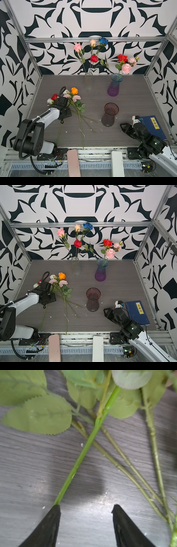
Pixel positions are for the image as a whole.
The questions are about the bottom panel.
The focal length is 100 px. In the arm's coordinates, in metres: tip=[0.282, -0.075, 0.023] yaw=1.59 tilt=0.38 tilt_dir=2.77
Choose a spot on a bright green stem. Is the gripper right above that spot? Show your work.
Bright green stem: pixel (82, 455)
Where the gripper would land: (82, 502)
Gap right in the image: about 0.000 m
Gap up in the image: about 0.049 m
Image right, in the arm's axes = (cos(yaw), sin(yaw)) = (cos(1.59), sin(1.59)) = (-0.019, 1.000)
Image up, in the arm's axes = (-sin(yaw), cos(yaw)) = (-1.000, -0.019)
Move = gap right * image right + gap up * image up = 0.000 * (-0.019, 1.000) + 0.049 * (-1.000, -0.019) = (-0.049, -0.001) m
New position = tip + move = (0.282, -0.075) + (-0.049, -0.001) = (0.233, -0.076) m
Distance to move = sqrt((-0.049)^2 + (-0.001)^2) = 0.049 m
Lined up (within 0.02 m)? 0.049 >= 0.02, so no
